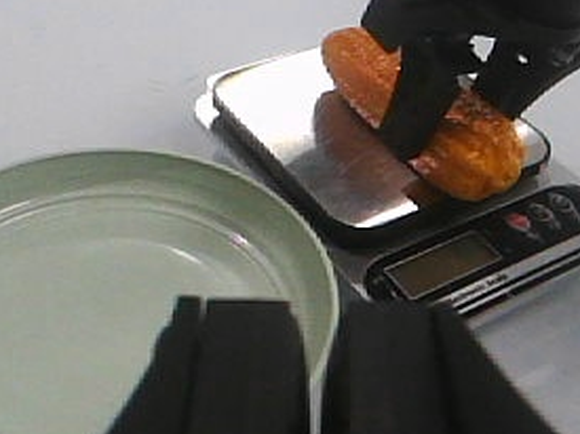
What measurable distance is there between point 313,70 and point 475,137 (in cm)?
12.8

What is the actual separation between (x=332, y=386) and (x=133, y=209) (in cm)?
41.4

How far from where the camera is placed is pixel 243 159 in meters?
0.523

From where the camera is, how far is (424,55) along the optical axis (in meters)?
0.432

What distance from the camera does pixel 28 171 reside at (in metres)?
0.502

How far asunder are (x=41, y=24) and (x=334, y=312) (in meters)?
0.330

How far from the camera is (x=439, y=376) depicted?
10.0 centimetres

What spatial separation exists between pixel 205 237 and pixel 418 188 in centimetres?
10.4

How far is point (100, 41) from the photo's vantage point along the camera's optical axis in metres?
0.648

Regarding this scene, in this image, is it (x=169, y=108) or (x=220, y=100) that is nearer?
(x=220, y=100)

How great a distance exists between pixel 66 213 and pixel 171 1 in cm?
23.7

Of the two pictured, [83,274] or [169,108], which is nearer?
[83,274]

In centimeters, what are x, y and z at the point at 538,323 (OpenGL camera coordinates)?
(11.5, -4.9, -48.3)

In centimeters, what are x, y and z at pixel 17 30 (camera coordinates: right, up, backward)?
(-17.2, 11.8, -65.2)

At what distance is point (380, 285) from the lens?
1.499ft

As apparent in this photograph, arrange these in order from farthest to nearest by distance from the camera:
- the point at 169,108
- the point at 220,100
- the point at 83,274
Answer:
the point at 169,108, the point at 220,100, the point at 83,274

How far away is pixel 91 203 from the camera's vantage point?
1.672 ft

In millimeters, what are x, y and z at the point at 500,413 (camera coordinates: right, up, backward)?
(18, -17, -90)

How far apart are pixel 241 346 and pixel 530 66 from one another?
1.234 feet

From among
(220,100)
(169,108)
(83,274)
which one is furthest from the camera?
(169,108)

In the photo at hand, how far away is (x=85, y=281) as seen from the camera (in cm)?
47.4

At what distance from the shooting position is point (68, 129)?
22.66 inches
